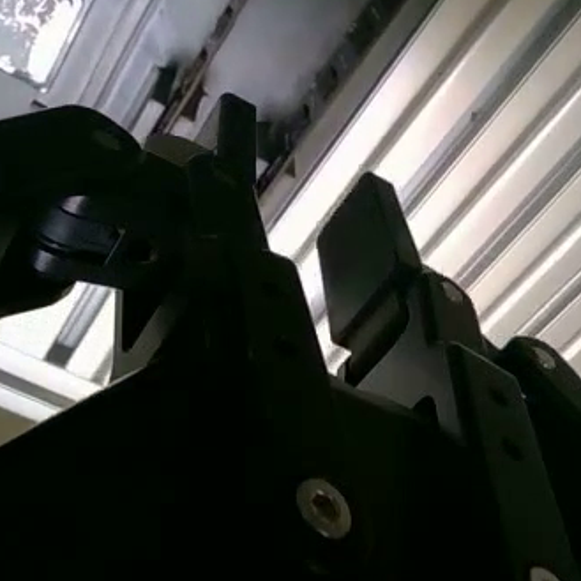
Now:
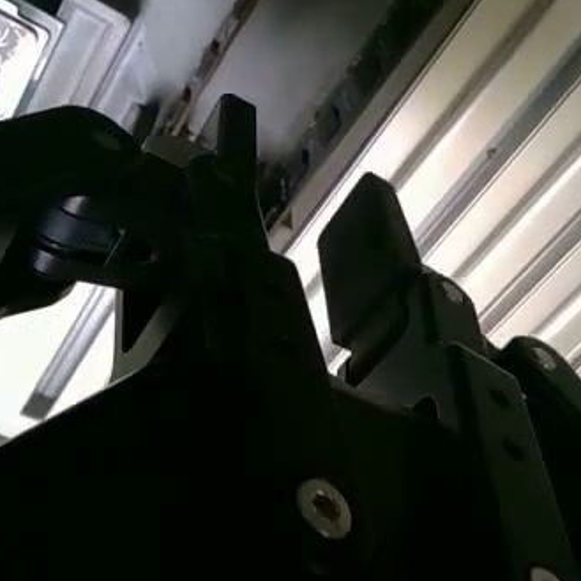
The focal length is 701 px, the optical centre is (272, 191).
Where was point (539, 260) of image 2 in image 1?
[519, 214]
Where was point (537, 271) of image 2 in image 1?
[517, 224]
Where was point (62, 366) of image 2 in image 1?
[79, 321]
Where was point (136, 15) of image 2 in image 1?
out of view
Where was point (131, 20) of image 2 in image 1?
out of view
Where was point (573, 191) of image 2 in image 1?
[548, 149]
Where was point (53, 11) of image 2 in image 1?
out of view
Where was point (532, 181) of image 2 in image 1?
[511, 139]
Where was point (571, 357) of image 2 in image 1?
[549, 306]
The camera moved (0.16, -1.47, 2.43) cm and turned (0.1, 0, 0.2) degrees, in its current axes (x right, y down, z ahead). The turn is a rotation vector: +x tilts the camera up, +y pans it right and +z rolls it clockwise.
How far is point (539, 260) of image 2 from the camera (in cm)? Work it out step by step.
Same point in image 1: (519, 214)
Lens distortion: small
Corrected for the turn = (519, 214) rotated by (-0.1, 0, -0.2) degrees = (519, 214)
Shift in y = 214 - 260 = -46 px
Pixels from centre = 214 - 191 = 23 px
Depth = (focal length * move down - pixels from centre * move ahead) / shift = (701 * (-1.47) - 23 * 2.43) / (-46) = (-1030.47 - 55.89) / (-46) = -1086.36 / (-46) = 23.6 cm
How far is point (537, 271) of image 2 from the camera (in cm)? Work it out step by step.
Same point in image 1: (517, 224)
Lens distortion: small
Corrected for the turn = (517, 224) rotated by (-0.1, 0, -0.2) degrees = (517, 224)
Shift in y = 224 - 271 = -47 px
Pixels from centre = 224 - 191 = 33 px
Depth = (focal length * move down - pixels from centre * move ahead) / shift = (701 * (-1.47) - 33 * 2.43) / (-47) = (-1030.47 - 80.19) / (-47) = -1110.66 / (-47) = 23.6 cm
